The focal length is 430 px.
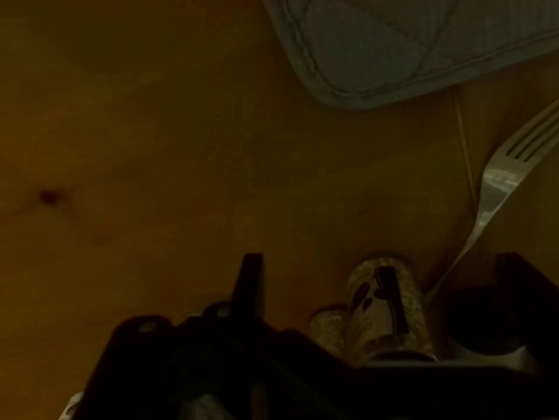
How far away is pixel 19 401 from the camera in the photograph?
0.361m

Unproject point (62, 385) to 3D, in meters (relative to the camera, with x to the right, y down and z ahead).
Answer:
(-0.171, 0.139, 0.346)

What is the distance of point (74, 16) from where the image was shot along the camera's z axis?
20.0 centimetres

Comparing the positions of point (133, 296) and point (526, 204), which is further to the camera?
point (133, 296)

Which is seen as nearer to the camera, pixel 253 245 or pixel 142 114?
pixel 142 114

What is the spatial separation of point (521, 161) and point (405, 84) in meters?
0.074

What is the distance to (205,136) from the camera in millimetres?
224

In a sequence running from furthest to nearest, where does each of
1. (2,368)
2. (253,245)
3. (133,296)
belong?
(2,368), (133,296), (253,245)

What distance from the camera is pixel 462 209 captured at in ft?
0.764

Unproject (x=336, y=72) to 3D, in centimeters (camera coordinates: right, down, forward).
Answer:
(2.6, -6.3, 19.4)

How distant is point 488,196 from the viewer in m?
0.224

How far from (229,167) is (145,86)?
0.186ft

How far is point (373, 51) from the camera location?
7.40 inches

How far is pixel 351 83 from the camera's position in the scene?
0.643 ft

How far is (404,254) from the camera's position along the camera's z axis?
0.251 m

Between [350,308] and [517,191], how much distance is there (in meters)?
0.111

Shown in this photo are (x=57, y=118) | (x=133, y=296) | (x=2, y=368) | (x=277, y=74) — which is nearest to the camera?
(x=277, y=74)

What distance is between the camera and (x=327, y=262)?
0.851 feet

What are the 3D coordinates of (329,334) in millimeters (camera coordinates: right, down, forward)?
(32, 78, 265)

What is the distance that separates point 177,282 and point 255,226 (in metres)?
0.070

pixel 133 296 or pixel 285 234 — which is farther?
pixel 133 296

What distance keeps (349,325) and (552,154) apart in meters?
0.138

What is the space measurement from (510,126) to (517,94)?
16 millimetres
